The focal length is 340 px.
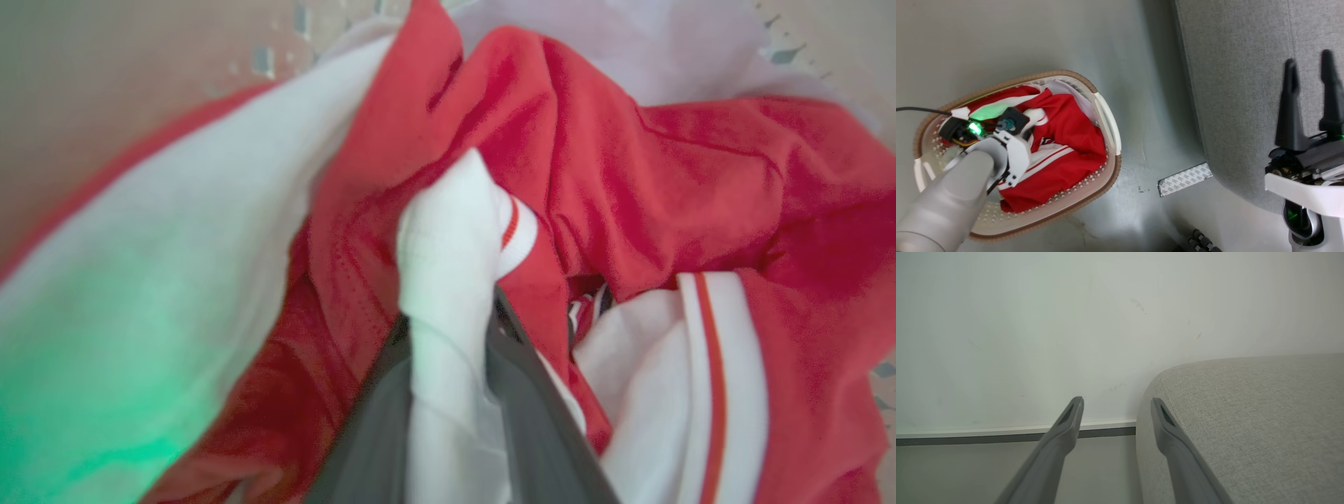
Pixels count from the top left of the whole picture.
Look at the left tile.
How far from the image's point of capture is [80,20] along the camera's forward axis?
146mm

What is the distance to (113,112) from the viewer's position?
14.8 cm

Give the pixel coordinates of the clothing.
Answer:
(629, 174)

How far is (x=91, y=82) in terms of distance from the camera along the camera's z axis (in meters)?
0.148

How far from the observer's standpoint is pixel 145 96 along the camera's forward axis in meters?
0.150

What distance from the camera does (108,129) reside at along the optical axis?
14.7 centimetres

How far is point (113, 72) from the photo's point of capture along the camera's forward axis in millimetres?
149

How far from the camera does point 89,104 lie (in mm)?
147

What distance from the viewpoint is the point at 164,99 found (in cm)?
15.0
